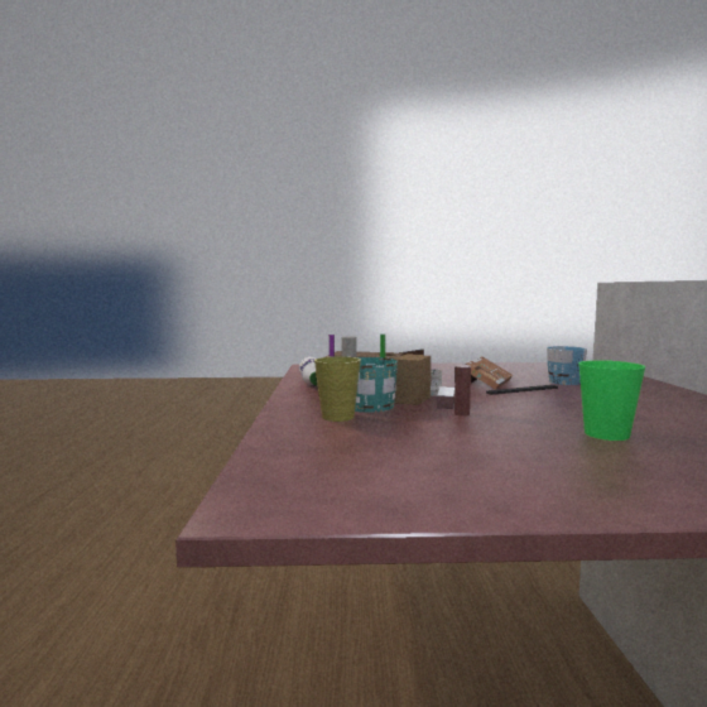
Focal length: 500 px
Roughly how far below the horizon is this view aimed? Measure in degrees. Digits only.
8

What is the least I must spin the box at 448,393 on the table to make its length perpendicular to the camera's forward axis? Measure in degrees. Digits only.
77

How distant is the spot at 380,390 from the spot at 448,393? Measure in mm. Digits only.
141

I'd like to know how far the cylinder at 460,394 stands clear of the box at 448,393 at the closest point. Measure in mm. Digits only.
24

